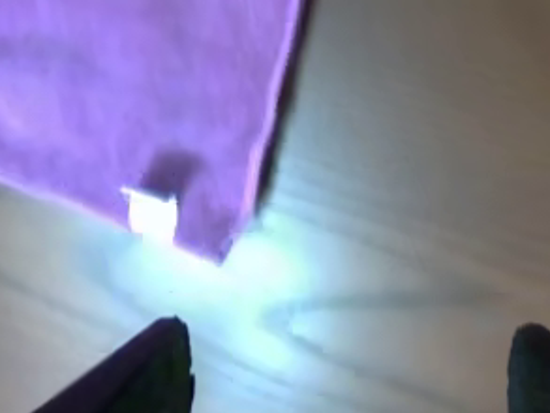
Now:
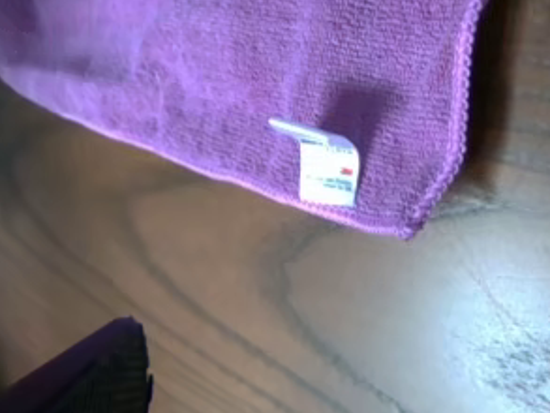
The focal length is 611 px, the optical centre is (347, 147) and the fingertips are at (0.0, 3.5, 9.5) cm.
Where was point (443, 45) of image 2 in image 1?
[239, 139]
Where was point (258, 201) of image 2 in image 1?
[83, 217]
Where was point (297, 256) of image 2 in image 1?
[119, 255]
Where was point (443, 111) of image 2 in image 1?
[239, 182]
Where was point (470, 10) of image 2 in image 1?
[262, 127]
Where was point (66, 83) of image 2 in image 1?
out of view
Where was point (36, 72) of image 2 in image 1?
out of view
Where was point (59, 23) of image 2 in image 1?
out of view
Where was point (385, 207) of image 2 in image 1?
[199, 241]
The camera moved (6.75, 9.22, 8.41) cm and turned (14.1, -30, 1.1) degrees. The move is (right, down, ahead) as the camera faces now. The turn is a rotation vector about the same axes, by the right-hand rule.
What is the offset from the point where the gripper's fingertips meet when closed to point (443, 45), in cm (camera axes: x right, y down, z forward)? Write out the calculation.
Same point in image 1: (239, 139)
Lens distortion: small
With the camera's turn undone = (239, 139) rotated by (-14.1, 30, -1.1) degrees = (574, 298)
Shift in y = 298 - 45 = 253 px
Pixels from centre = 298 - 147 = 151 px
Depth = (focal length * move down - pixels from centre * move ahead) / shift = (611 * 9.22 - 151 * 8.41) / 253 = (5633.42 - 1269.91) / 253 = 4363.51 / 253 = 17.2 cm
Right of the camera = (x - centre x) * depth / focal length = (443 - 347) * 17.2 / 611 = 2.7 cm
Down from the camera = (y - centre y) * depth / focal length = (45 - 147) * 17.2 / 611 = -2.9 cm
From the fingertips = (right, down, depth) - fingertips = (2.7, -2.9, 17.2) - (0.0, 3.5, 9.5) = (2.7, -6.4, 7.7) cm
Between the fingers? no
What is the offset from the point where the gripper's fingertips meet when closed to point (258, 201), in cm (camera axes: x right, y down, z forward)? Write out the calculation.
Same point in image 1: (83, 217)
Lens distortion: small
With the camera's turn undone = (83, 217) rotated by (-14.1, 30, -1.1) degrees = (417, 370)
Shift in y = 370 - 201 = 169 px
Pixels from centre = 370 - 147 = 223 px
Depth = (focal length * move down - pixels from centre * move ahead) / shift = (611 * 9.22 - 223 * 8.41) / 169 = (5633.42 - 1875.43) / 169 = 3757.99 / 169 = 22.2 cm
Right of the camera = (x - centre x) * depth / focal length = (258 - 347) * 22.2 / 611 = -3.2 cm
Down from the camera = (y - centre y) * depth / focal length = (201 - 147) * 22.2 / 611 = 2.0 cm
From the fingertips = (right, down, depth) - fingertips = (-3.2, 2.0, 22.2) - (0.0, 3.5, 9.5) = (-3.2, -1.5, 12.7) cm
Between the fingers? no
